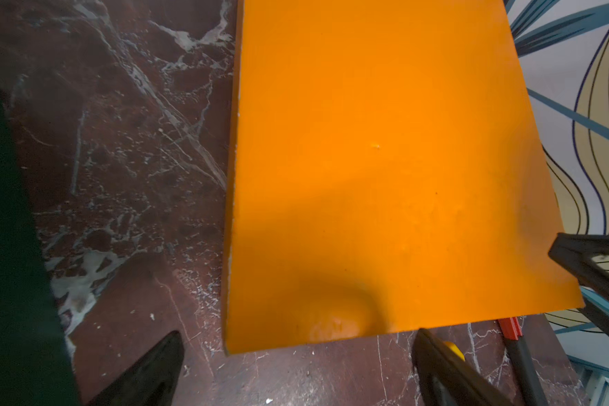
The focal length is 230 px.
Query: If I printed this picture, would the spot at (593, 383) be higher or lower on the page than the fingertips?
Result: lower
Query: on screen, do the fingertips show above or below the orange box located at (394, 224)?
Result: below
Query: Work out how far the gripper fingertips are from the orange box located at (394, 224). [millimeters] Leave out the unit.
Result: 71
